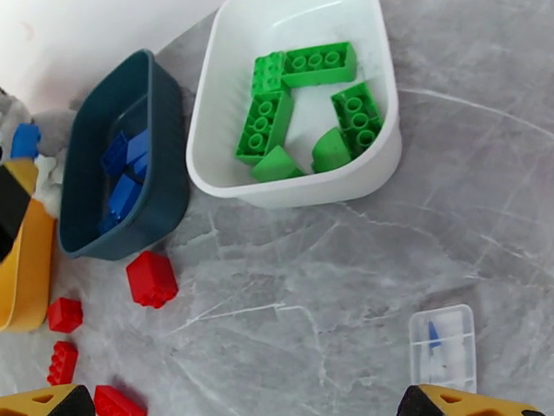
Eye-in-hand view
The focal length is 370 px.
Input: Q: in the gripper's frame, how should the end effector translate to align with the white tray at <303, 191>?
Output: right by 4 cm, then up by 0 cm
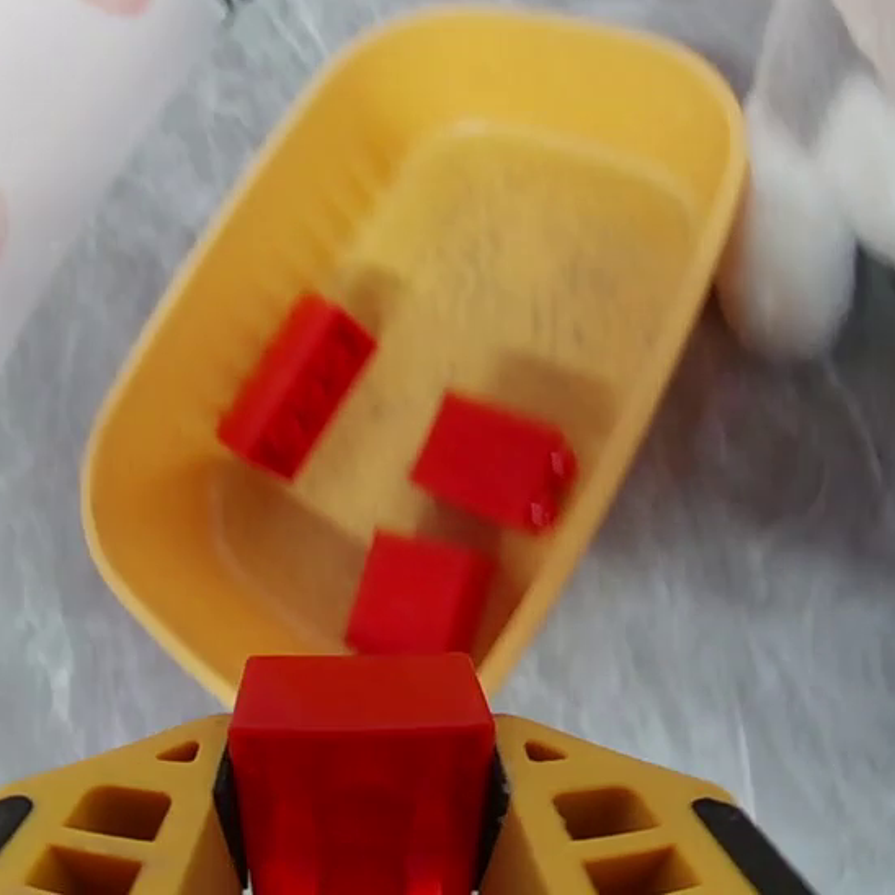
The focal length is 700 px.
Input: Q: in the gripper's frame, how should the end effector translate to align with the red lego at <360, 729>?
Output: left by 0 cm, then up by 2 cm
